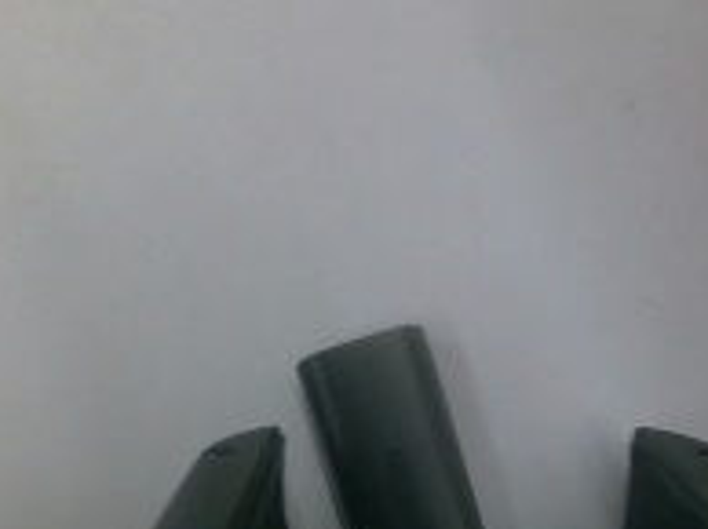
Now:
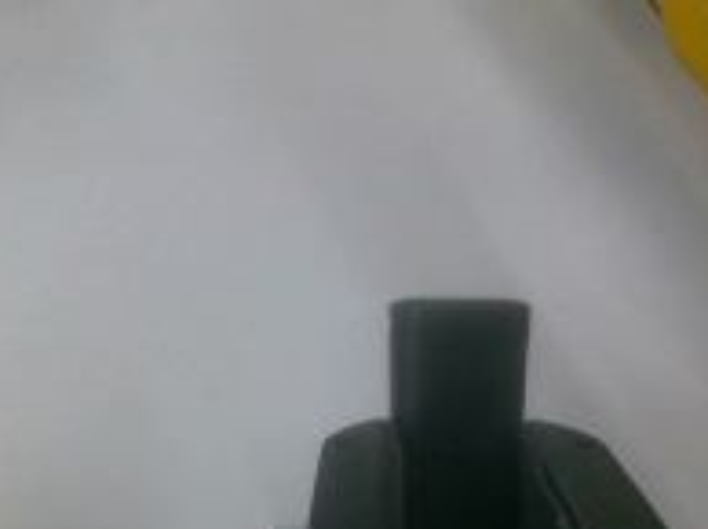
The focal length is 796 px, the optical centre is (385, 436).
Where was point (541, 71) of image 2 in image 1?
out of view
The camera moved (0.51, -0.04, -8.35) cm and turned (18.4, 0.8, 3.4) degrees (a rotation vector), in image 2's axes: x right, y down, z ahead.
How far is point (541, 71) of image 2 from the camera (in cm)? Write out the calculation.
Match in image 1: out of view, so can't triangulate
Depth by eye: about 26.6 cm
